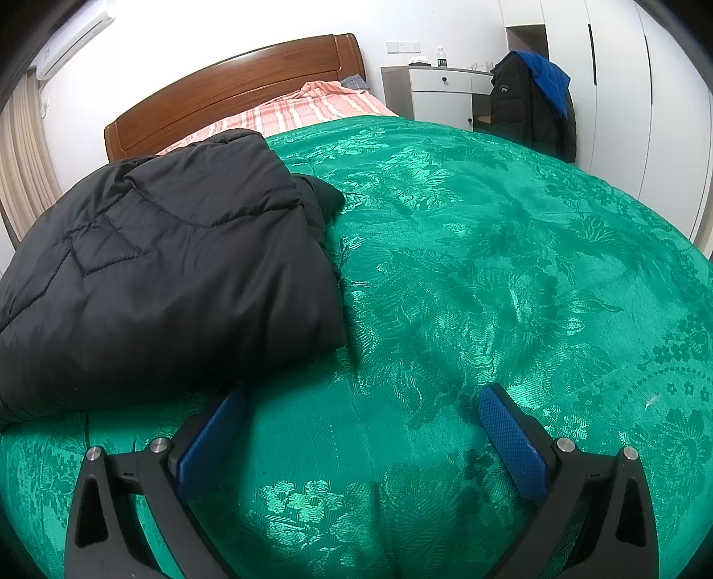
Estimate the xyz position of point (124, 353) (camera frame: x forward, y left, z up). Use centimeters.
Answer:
(6.7, 7.9, -1.7)

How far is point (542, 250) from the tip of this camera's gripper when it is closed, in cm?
13.1

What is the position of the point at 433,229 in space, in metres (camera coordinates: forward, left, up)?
(0.170, -0.049, 0.047)

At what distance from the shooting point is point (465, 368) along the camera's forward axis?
0.333ft

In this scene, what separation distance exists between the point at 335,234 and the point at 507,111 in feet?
5.09

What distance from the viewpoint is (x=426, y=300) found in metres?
0.12

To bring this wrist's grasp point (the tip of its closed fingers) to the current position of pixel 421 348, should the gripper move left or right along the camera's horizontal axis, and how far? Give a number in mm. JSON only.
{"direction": "right", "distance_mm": 25}

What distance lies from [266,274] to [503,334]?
0.10 m

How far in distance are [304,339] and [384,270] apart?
0.06 meters

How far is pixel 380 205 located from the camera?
20.8 centimetres

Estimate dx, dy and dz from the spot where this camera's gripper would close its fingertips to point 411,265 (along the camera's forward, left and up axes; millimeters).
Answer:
(14, -27, 56)

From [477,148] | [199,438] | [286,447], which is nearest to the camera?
[199,438]

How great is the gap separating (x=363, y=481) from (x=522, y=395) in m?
0.07

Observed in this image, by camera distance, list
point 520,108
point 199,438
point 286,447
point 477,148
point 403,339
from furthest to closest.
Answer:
point 520,108
point 477,148
point 403,339
point 286,447
point 199,438

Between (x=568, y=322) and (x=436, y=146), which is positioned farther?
(x=436, y=146)

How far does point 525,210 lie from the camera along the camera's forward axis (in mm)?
173

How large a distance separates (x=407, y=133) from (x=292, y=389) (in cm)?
41.1

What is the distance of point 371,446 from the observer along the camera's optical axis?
87 mm

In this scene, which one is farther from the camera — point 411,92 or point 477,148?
point 411,92

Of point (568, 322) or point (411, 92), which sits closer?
point (568, 322)

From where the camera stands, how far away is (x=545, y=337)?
10.4cm

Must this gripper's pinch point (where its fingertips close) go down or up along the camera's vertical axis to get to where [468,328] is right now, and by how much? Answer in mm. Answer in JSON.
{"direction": "up", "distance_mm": 25}

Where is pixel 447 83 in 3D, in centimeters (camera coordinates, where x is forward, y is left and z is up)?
(118.3, -52.9, 130.4)

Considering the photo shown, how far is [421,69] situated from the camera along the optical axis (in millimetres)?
1119

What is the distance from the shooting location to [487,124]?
128.7cm

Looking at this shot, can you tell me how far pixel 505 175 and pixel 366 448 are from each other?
0.26 meters

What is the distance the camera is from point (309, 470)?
0.08 metres
